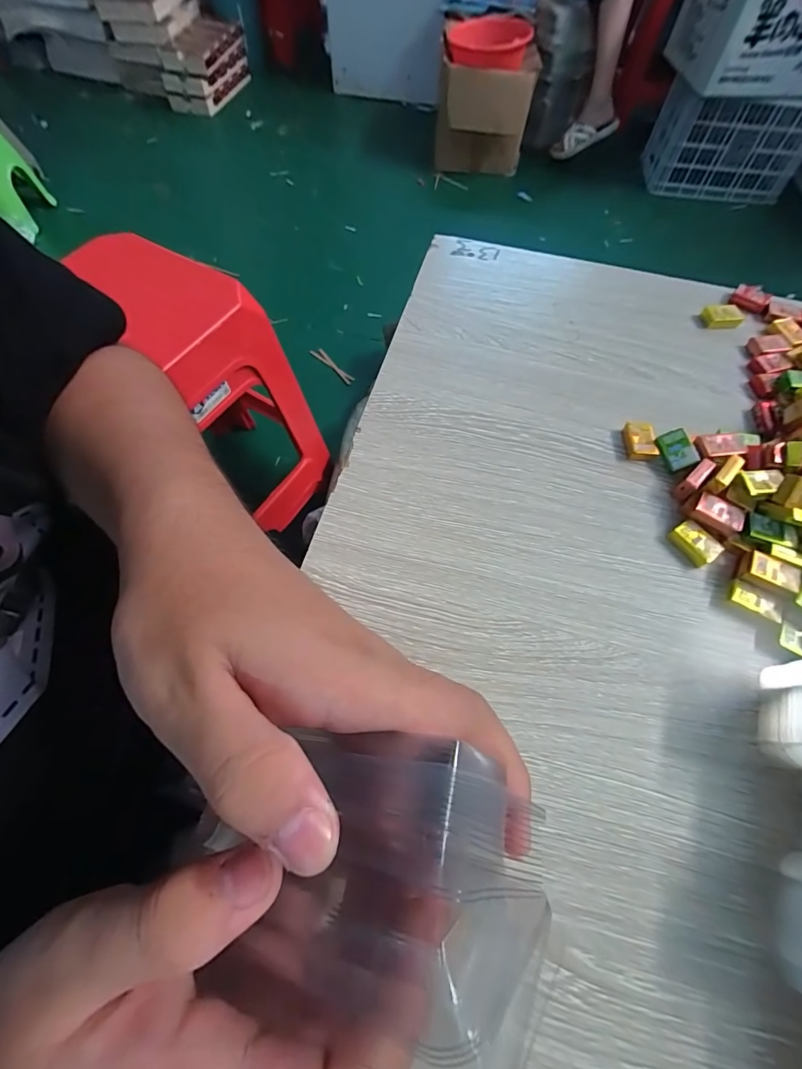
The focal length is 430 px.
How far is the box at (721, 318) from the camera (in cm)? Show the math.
Endpoints: (698, 317), (744, 315)
Actual size ≈ 3.7 cm
Size in the image = √((744 - 698)² + (317 - 315)²) = 46 px
Depth = focal length × actual size / size in the image = 430 × 3.7 / 46 = 34.6 cm
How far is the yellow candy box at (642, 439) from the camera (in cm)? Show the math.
Endpoints: (639, 422), (639, 460)
Actual size ≈ 2.6 cm
Size in the image = 460 - 422 = 38 px
Depth = focal length × actual size / size in the image = 430 × 2.6 / 38 = 29.4 cm
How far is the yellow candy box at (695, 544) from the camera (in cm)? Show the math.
Endpoints: (677, 525), (714, 562)
Actual size ≈ 3.1 cm
Size in the image = √((714 - 677)² + (562 - 525)²) = 52 px
Depth = focal length × actual size / size in the image = 430 × 3.1 / 52 = 25.6 cm
